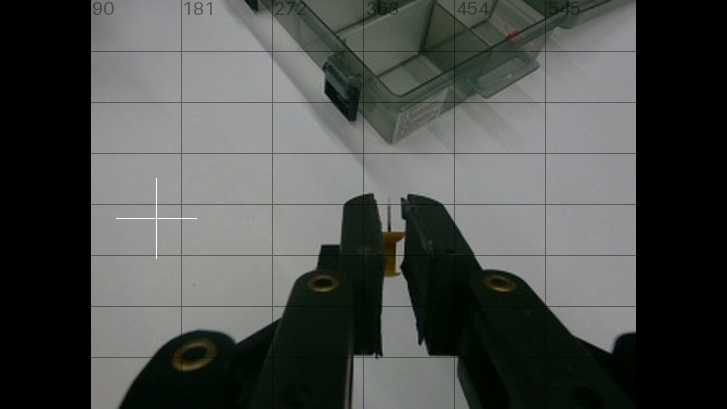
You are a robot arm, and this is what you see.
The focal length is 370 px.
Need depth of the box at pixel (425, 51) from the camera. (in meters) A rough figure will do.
Looks like 0.24 m.
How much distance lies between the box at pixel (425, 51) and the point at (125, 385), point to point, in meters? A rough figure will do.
Close to 0.24 m.
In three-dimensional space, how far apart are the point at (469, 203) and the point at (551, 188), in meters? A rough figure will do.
The distance is about 0.05 m.
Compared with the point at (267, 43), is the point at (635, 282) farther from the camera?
No
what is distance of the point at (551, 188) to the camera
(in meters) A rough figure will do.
It's roughly 0.20 m from the lens.
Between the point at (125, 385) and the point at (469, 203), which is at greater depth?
The point at (469, 203), by depth.
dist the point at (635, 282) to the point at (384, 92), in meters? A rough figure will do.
They're about 0.15 m apart.
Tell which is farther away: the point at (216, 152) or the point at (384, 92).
It's the point at (216, 152).
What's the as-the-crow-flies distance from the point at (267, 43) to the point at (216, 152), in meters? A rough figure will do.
About 0.09 m apart.
